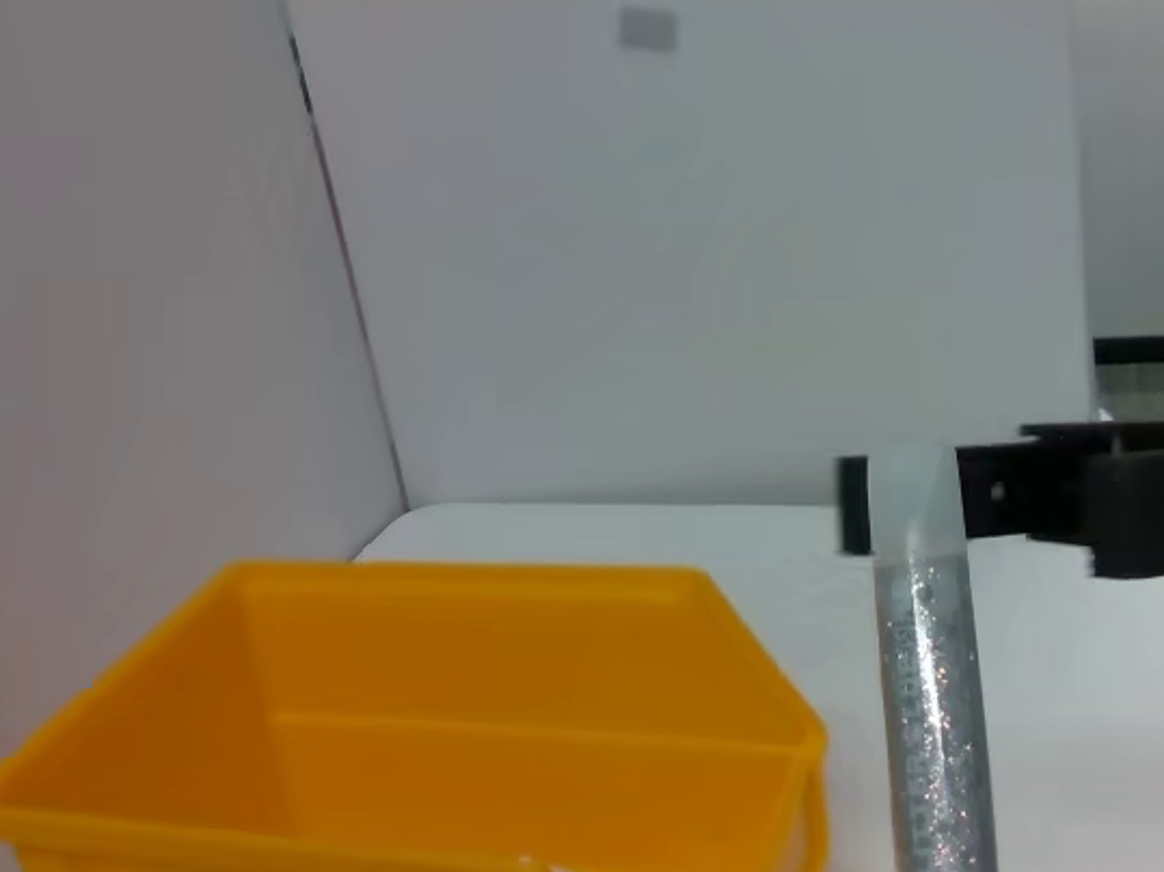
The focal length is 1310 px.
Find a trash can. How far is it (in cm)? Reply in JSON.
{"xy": [387, 724], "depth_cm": 47.3}
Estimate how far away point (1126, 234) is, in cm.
256.7
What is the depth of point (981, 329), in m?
0.673
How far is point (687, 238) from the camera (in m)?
0.695
